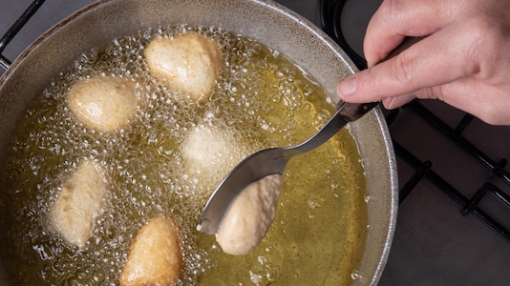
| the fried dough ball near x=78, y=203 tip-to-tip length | 4.7 cm |
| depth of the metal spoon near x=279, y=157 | 48.1 cm |
